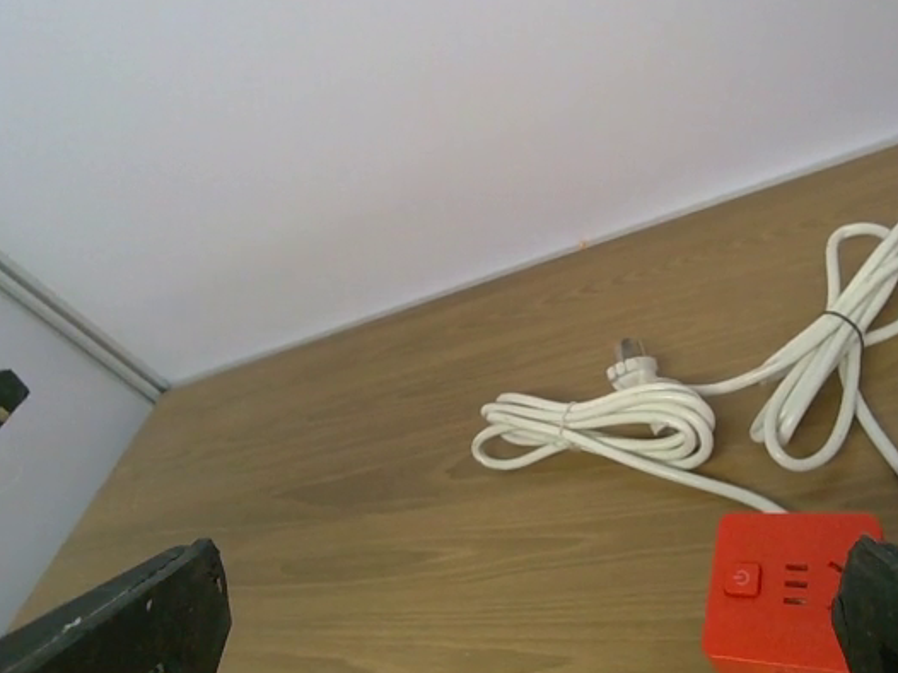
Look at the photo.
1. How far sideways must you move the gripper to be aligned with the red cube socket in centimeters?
Maybe 8.2 cm to the right.
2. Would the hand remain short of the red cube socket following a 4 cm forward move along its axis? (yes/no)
yes
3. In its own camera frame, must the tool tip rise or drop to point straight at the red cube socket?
Shift down.
